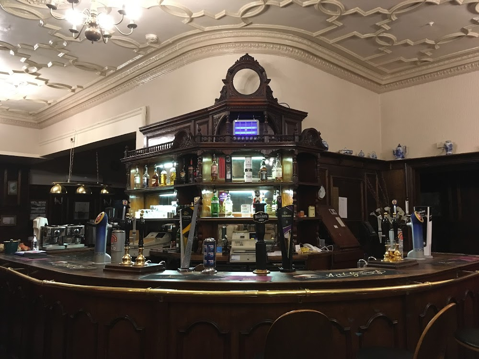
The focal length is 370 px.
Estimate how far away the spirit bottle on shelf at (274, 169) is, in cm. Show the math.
Opposite edges: (273, 158), (273, 180)
Physical size ≈ 31.3 cm
Size in the image = 180 - 158 = 22 px
Distance = focal length · physical size / size in the image = 370 · 31.3 / 22 = 526.4 cm
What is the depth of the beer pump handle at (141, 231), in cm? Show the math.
Opposite edges: (141, 210), (141, 247)
Physical size ≈ 31.1 cm
Size in the image = 247 - 210 = 37 px
Distance = focal length · physical size / size in the image = 370 · 31.1 / 37 = 311.0 cm
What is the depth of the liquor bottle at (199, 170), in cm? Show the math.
Opposite edges: (199, 155), (199, 182)
Physical size ≈ 37.5 cm
Size in the image = 182 - 155 = 27 px
Distance = focal length · physical size / size in the image = 370 · 37.5 / 27 = 513.9 cm
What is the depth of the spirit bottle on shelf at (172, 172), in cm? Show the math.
Opposite edges: (173, 162), (173, 184)
Physical size ≈ 34.9 cm
Size in the image = 184 - 162 = 22 px
Distance = focal length · physical size / size in the image = 370 · 34.9 / 22 = 587.0 cm
